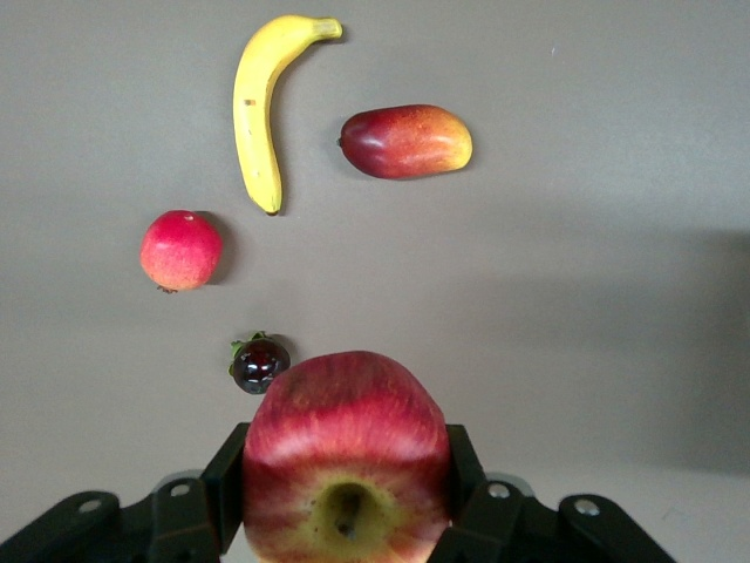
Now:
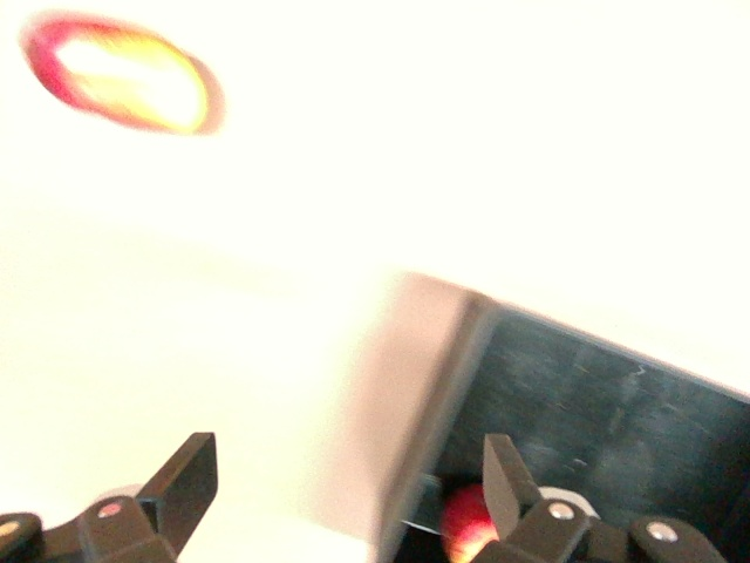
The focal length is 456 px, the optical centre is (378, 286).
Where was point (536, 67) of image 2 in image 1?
[727, 42]
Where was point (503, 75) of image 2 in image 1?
[699, 57]
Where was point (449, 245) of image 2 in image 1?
[676, 203]
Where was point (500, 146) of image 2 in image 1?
[706, 113]
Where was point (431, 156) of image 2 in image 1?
[649, 138]
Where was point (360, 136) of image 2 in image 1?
[589, 138]
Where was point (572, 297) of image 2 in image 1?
out of view
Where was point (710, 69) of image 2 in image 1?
out of view
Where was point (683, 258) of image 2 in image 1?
out of view
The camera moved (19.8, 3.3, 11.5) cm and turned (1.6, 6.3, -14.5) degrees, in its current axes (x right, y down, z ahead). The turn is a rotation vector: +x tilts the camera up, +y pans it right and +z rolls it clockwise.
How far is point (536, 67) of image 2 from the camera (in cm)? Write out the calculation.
In image 1: (727, 42)
Lens distortion: small
With the camera's turn undone = (727, 42) rotated by (-1.6, -6.3, 14.5) degrees = (693, 156)
Shift in x = 693 − 536 = 157 px
Pixels from centre = 693 − 378 = 315 px
Depth = (focal length × move right − pixels from centre × move ahead) / shift = (456 × 19.8 − 315 × 11.5) / 157 = (9028.8 − 3622.5) / 157 = 5406.3 / 157 = 34.4 cm
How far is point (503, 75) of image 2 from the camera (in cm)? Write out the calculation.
In image 1: (699, 57)
Lens distortion: small
With the camera's turn undone = (699, 57) rotated by (-1.6, -6.3, 14.5) degrees = (667, 162)
Shift in x = 667 − 503 = 164 px
Pixels from centre = 667 − 378 = 289 px
Depth = (focal length × move right − pixels from centre × move ahead) / shift = (456 × 19.8 − 289 × 11.5) / 164 = (9028.8 − 3323.5) / 164 = 5705.3 / 164 = 34.8 cm
